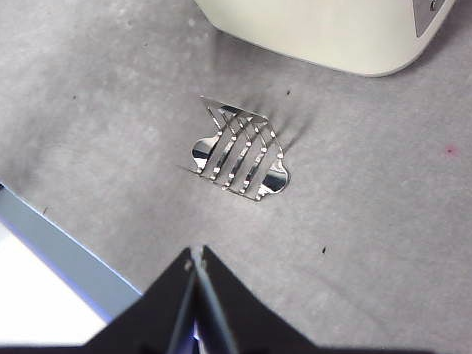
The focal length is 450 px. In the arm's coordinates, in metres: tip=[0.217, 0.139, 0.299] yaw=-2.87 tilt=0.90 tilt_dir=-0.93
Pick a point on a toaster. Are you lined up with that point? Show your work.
Toaster: at (350, 2)
Going straight down, the gripper lands at: (343, 352)
Gap right in the picture ≈ 0.051 m
Gap up in the picture ≈ 0.219 m
Picture right, in the arm's axes = (cos(yaw), sin(yaw)) = (cos(-2.87), sin(-2.87)) = (-0.963, -0.268)
Picture up, in the arm's axes = (-sin(yaw), cos(yaw)) = (0.268, -0.963)
Move = gap right × picture right + gap up × picture up = 0.051 × (-0.963, -0.268) + 0.219 × (0.268, -0.963) = (0.010, -0.225) m
Goal = tip + move = (0.217, 0.139) + (0.010, -0.225) = (0.227, -0.086) m
Length of the move = √(0.010² + (-0.225)²) = 0.225 m
Lined up (within 0.02 m)? 0.225 ≥ 0.02, so no
